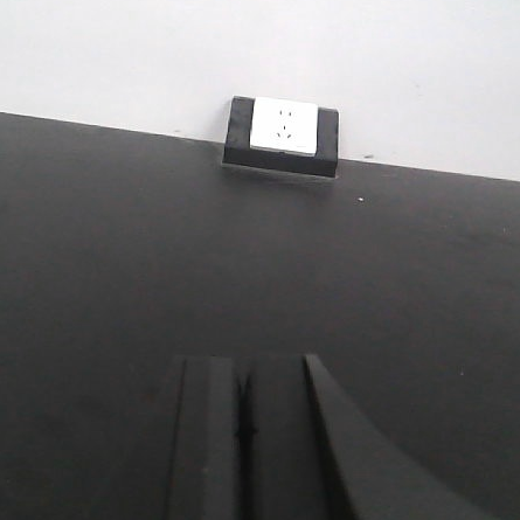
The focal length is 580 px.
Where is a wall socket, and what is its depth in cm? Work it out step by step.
Position in the image: (283, 125)
Opposite edges: (251, 122), (317, 130)
Size in pixels = √((317 - 251)² + (130 - 122)²) = 66 px
True size ≈ 8.9 cm
Distance from the camera = focal length · true size / size in pixels = 580 · 8.9 / 66 = 78.2 cm
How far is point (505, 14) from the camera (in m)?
0.749
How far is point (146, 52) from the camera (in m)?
0.781
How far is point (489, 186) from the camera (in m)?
0.803
